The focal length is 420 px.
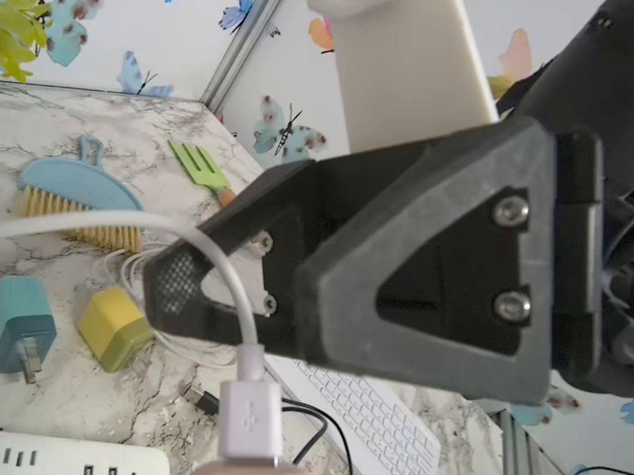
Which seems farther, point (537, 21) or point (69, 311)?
point (537, 21)

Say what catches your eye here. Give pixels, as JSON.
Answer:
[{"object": "plug", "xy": [250, 419]}]

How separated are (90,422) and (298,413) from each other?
203 millimetres

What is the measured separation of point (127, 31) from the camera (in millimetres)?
544

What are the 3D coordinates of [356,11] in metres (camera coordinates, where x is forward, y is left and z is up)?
(0.126, -0.010, 0.059)

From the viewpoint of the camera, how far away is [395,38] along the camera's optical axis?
0.135 metres

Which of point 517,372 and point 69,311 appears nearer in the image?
point 517,372

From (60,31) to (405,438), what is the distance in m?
0.598

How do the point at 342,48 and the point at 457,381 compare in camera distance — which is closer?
the point at 457,381

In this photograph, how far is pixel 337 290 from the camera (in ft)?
0.236

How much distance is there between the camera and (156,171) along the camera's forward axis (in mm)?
511

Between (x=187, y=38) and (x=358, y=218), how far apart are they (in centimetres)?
68.0

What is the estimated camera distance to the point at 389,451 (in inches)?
17.91

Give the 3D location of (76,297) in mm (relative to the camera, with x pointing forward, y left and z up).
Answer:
(304, 193, -45)

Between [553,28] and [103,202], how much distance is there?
630 mm

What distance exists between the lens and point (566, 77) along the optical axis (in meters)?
0.186

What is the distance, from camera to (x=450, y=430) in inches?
23.43

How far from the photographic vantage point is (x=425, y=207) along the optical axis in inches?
3.38
